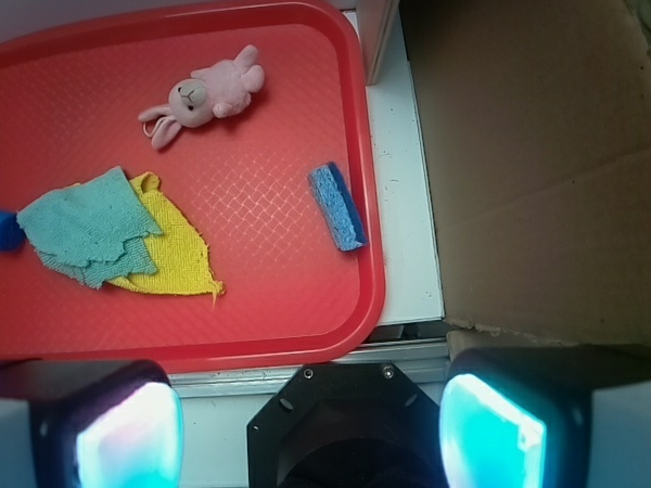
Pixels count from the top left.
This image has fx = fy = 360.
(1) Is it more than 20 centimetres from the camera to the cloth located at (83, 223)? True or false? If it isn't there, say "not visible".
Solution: True
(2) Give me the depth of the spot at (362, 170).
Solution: It's roughly 30.4 centimetres from the lens.
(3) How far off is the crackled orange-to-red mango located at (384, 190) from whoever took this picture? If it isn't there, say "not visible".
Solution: not visible
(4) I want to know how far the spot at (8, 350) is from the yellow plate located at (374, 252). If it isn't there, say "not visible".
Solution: not visible
